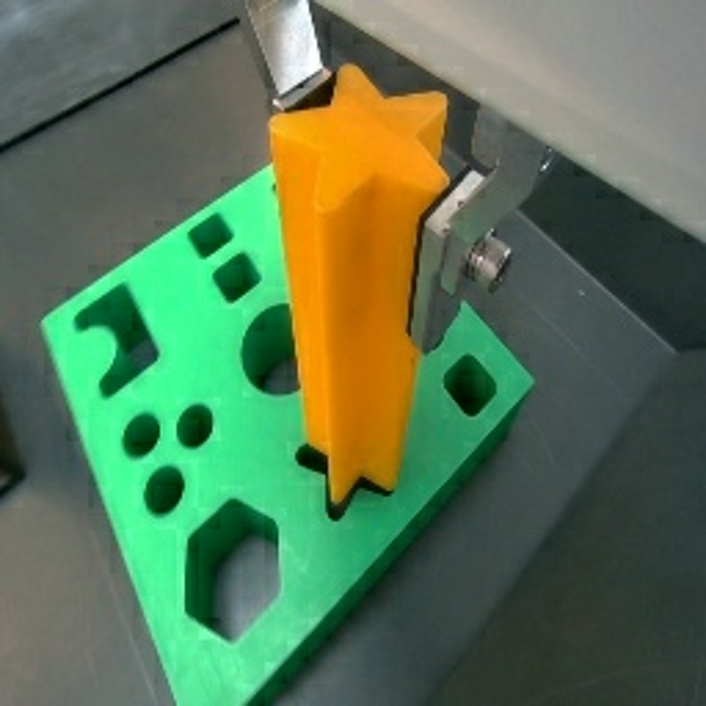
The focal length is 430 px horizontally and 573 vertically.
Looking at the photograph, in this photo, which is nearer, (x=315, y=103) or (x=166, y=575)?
(x=315, y=103)

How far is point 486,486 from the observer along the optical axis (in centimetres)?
27.5

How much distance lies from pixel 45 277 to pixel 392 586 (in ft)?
1.09

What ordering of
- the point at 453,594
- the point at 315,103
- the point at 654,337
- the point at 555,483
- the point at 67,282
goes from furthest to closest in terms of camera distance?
the point at 67,282 > the point at 654,337 > the point at 555,483 > the point at 453,594 > the point at 315,103

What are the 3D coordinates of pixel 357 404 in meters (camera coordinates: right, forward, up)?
(0.005, 0.169, -0.015)

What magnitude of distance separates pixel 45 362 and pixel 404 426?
0.29 metres

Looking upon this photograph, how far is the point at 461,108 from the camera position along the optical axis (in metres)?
0.38

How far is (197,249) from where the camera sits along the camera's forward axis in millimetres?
316

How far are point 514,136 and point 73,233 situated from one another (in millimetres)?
402

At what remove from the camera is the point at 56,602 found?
0.25 m

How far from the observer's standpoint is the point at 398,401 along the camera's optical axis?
16.8 cm

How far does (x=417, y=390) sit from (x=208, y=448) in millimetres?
121

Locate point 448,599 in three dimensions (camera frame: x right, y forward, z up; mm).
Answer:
(60, 248, -108)

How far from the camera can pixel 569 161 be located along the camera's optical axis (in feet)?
1.06

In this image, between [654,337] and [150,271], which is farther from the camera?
[654,337]

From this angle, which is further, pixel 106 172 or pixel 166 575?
pixel 106 172

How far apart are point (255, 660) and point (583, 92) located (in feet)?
0.66

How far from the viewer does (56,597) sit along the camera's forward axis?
25.5cm

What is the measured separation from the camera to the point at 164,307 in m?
0.28

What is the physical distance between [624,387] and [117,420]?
13.18 inches

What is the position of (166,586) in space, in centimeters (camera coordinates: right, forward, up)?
(-8.7, 20.8, -8.5)

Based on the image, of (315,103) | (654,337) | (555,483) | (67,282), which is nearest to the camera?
(315,103)

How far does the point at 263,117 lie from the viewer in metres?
0.44
